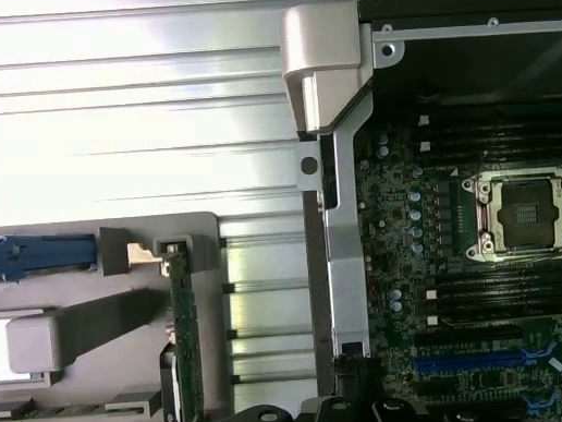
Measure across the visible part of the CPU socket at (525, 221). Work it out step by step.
Actual size ≈ 7.4 cm
Opposite edges: (522, 169), (528, 260)
Size in pixels = √((528 − 522)² + (260 − 169)²) = 91 px
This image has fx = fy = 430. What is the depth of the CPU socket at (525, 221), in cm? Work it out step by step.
Distance = focal length × actual size / size in pixels = 430 × 7.4 / 91 = 35.0 cm
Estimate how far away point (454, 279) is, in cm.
34.9
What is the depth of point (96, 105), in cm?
36.2
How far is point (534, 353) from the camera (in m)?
0.34
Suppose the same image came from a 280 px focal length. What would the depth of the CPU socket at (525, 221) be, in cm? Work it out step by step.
Distance = focal length × actual size / size in pixels = 280 × 7.4 / 91 = 22.8 cm
